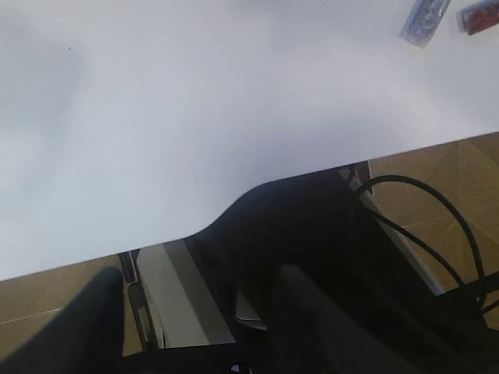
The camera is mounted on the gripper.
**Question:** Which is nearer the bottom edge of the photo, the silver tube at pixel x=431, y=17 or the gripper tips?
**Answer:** The gripper tips

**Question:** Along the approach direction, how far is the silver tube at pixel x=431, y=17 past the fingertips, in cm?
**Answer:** 21.4 centimeters

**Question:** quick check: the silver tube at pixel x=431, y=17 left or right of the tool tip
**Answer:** Right

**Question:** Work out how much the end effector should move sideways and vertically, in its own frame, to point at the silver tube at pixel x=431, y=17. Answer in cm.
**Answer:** 14.7 centimeters right, 5.6 centimeters up

